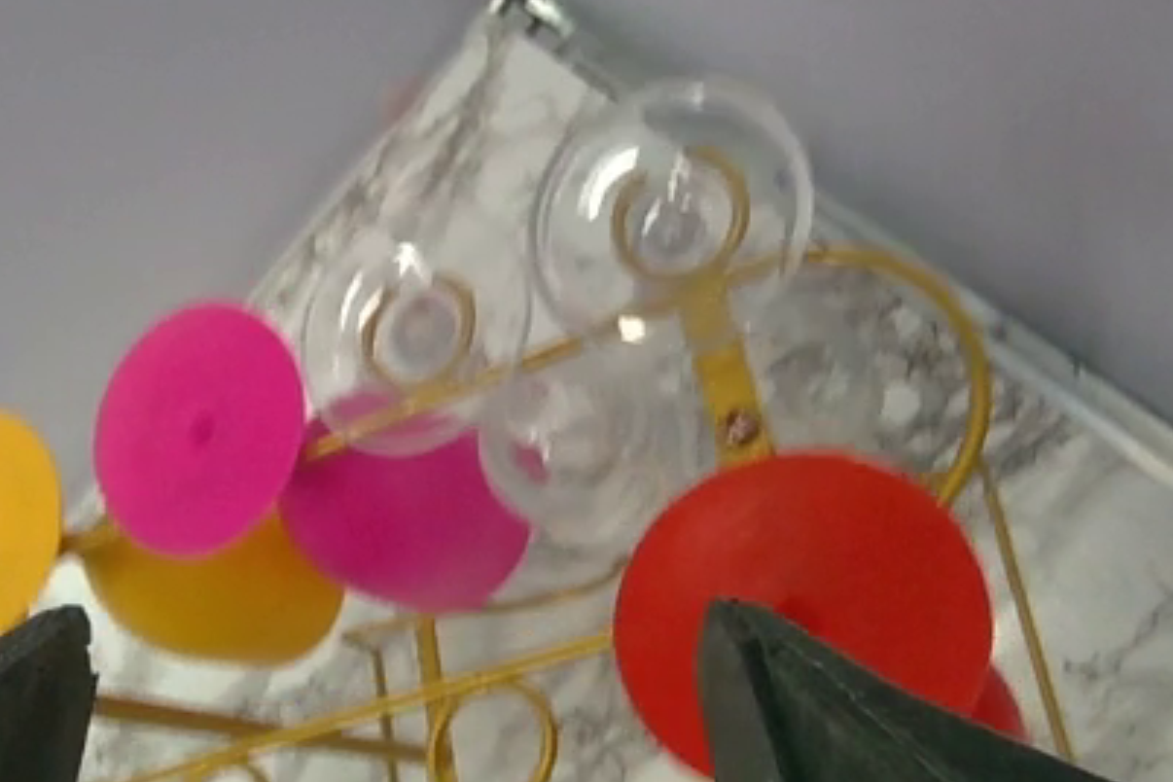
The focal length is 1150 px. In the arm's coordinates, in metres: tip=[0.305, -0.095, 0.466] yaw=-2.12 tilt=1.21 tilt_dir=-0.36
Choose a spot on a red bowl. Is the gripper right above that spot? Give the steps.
Red bowl: at (827, 538)
Going straight down, the gripper lands at: (654, 702)
Offset right in the image ≈ 0.037 m
Offset up in the image ≈ 0.031 m
Image right, in the arm's axes = (cos(yaw), sin(yaw)) = (cos(-2.12), sin(-2.12)) = (-0.522, -0.853)
Image up, in the arm's axes = (-sin(yaw), cos(yaw)) = (0.853, -0.522)
Move = offset right × image right + offset up × image up = 0.037 × (-0.522, -0.853) + 0.031 × (0.853, -0.522) = (0.007, -0.048) m
Goal = tip + move = (0.305, -0.095) + (0.007, -0.048) = (0.312, -0.143) m
Distance to move = √(0.007² + (-0.048)²) = 0.049 m
Lined up (within 0.02 m)? 0.049 ≥ 0.02, so no
